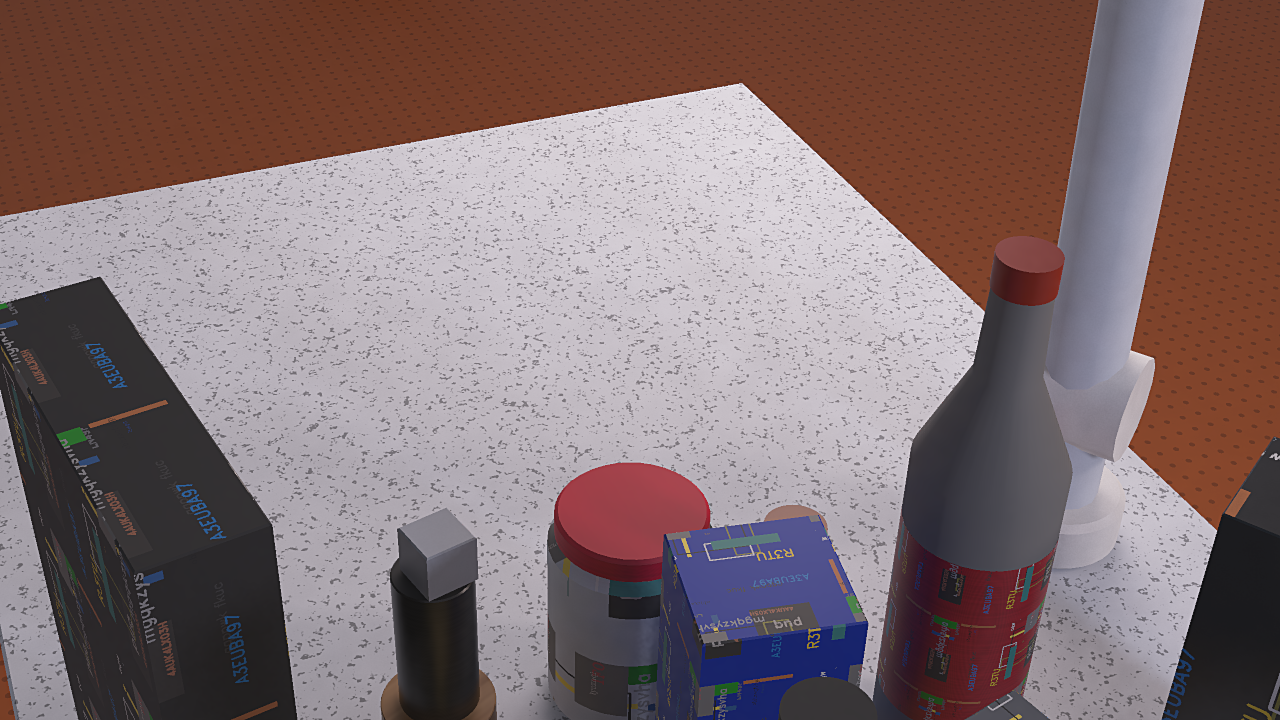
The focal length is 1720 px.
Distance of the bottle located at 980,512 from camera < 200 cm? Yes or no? yes
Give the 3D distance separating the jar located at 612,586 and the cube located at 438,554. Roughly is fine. Approximately 11 cm.
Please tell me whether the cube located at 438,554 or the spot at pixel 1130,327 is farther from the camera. The spot at pixel 1130,327 is the more distant one.
